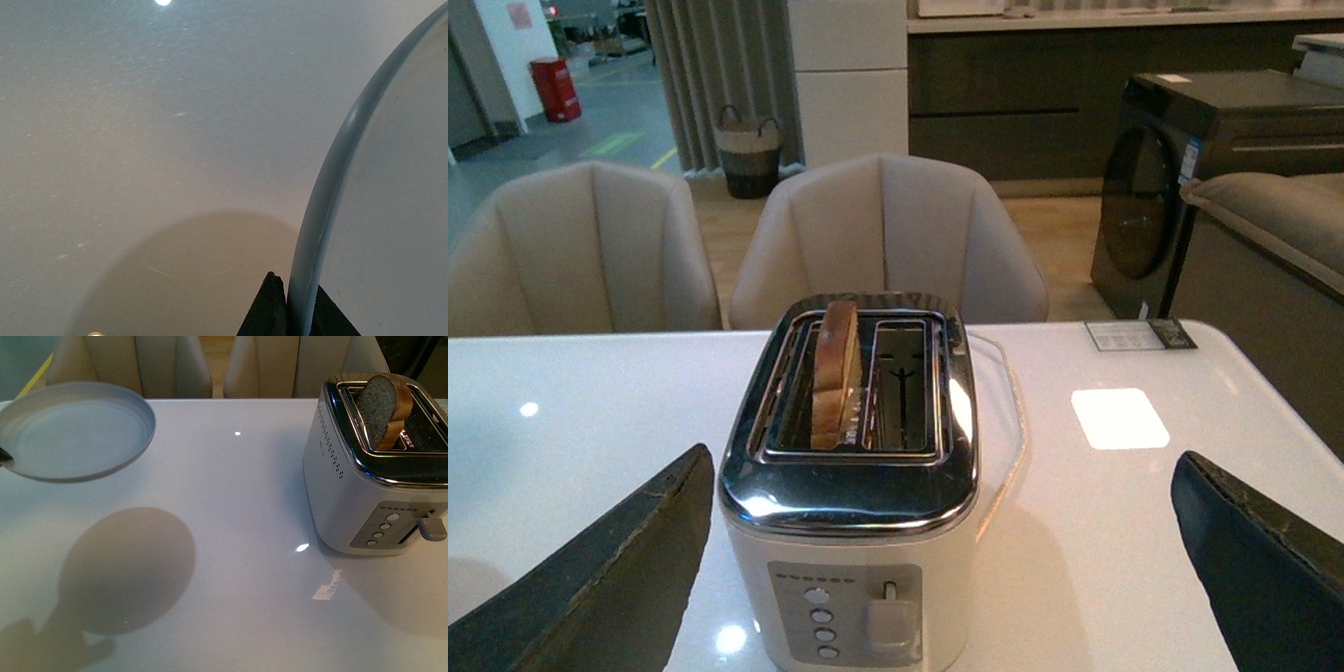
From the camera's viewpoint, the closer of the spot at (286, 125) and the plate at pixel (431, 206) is the plate at pixel (431, 206).
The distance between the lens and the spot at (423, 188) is 12.8 centimetres.
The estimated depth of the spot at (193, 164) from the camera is 27.6 centimetres.
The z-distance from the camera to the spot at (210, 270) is 27.7 centimetres.
